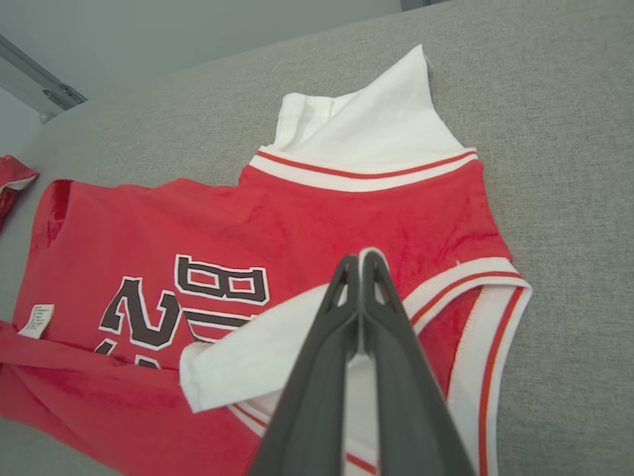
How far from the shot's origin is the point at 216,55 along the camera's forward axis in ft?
2.603

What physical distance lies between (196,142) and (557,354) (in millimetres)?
322

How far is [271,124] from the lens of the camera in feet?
0.936

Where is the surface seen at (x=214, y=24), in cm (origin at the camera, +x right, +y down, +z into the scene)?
(-22.5, -46.8, 72.3)

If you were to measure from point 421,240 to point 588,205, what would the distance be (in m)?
0.090

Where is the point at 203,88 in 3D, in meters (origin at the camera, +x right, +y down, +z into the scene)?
(-0.125, -0.165, 0.369)

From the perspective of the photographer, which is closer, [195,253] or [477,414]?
[477,414]

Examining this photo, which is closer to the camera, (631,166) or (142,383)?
(631,166)

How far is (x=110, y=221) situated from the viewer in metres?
0.296

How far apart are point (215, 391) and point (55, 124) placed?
1.817 ft

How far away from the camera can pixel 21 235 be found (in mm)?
389

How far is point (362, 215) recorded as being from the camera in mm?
199

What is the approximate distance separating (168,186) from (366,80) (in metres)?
0.179

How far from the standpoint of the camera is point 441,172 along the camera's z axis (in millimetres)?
189

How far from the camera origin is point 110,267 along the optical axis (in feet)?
0.930

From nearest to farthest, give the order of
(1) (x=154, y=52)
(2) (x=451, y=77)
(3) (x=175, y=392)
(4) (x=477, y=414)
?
(4) (x=477, y=414), (3) (x=175, y=392), (2) (x=451, y=77), (1) (x=154, y=52)

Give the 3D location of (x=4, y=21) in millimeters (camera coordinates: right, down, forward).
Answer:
(-750, -519, 792)

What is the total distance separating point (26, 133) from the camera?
859 mm

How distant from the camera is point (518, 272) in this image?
0.524ft

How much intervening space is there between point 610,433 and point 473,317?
73 millimetres

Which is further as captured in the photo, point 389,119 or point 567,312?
point 389,119

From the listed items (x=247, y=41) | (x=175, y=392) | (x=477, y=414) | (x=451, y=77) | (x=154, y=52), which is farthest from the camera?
(x=154, y=52)

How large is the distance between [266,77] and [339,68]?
3.22 inches
